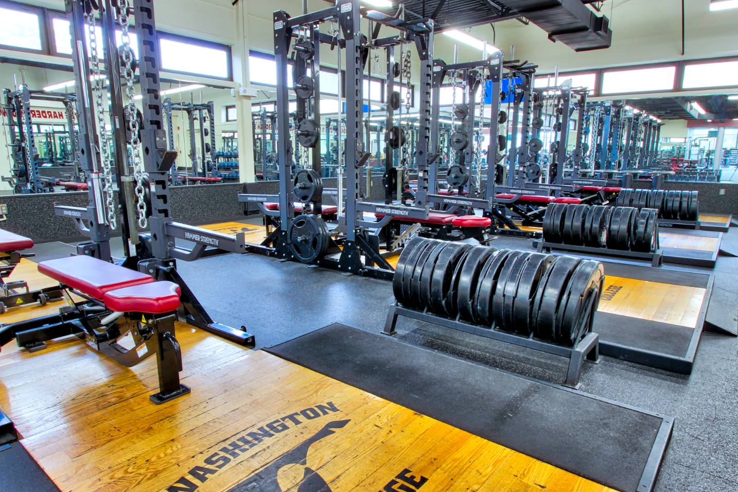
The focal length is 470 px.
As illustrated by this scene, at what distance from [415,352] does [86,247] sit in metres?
2.24

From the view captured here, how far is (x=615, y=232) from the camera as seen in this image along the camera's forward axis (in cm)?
464

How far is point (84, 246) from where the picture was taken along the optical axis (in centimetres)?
303

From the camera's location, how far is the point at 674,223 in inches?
268

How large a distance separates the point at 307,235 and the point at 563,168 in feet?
22.4

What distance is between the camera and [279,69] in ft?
14.3

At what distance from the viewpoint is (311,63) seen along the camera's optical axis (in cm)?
479

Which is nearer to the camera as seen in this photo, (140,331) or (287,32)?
(140,331)

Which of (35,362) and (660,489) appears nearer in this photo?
(660,489)

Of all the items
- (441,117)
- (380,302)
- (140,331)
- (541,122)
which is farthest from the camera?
(441,117)

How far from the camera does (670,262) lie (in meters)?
4.76

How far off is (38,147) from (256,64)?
6.31 m

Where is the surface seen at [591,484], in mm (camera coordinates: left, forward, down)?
(-731, 1527, 787)

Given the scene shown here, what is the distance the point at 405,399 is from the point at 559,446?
64 centimetres

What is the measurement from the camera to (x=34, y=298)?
10.9 feet

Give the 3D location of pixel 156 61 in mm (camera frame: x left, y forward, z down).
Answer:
(1194, 2652, -1031)

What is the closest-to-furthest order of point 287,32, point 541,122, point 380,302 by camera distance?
point 380,302
point 287,32
point 541,122

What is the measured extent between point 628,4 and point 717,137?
462cm

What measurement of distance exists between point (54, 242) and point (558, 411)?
611cm

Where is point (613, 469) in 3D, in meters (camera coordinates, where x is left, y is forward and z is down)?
(-0.84, 1.60, 0.77)

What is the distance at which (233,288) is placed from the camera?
3.91m

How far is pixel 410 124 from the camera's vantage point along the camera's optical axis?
1100cm
